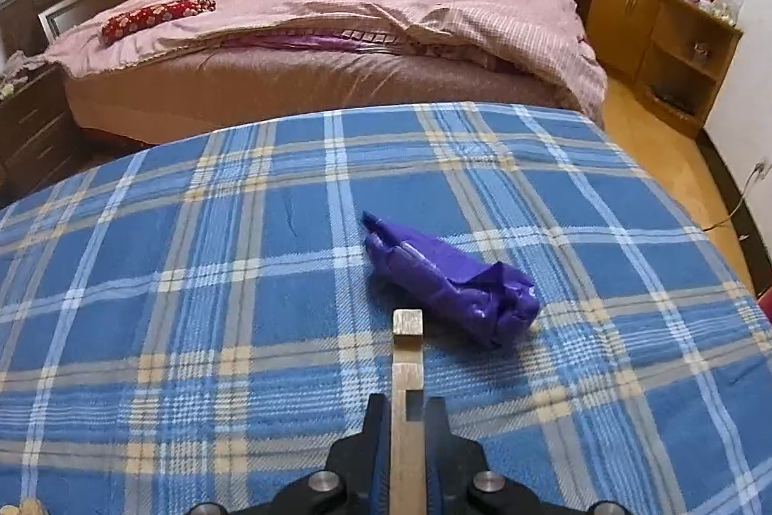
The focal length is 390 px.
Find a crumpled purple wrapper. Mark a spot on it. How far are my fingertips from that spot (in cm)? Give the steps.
Where the fingertips would meet: at (410, 408), depth ≈ 13.1 cm
Crumpled purple wrapper: at (454, 288), depth ≈ 13.4 cm
Ahead = object depth − fingertip depth = 13.4 − 13.1 = 0.3 cm
Right of the fingertips ≈ 1.5 cm
Down from the fingertips ≈ -4.1 cm
Straight-line distance = √(ahead² + right² + down²) = √(0.3² + 1.5² + (-4.1)²) = 4.4 cm
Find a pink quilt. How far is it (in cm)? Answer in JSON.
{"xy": [353, 21], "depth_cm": 64.6}
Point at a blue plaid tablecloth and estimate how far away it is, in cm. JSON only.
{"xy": [164, 332], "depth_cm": 14.2}
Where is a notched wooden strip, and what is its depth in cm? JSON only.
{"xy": [407, 395], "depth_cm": 12.6}
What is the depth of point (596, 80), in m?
0.58
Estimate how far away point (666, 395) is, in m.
0.14
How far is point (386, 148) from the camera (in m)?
0.23
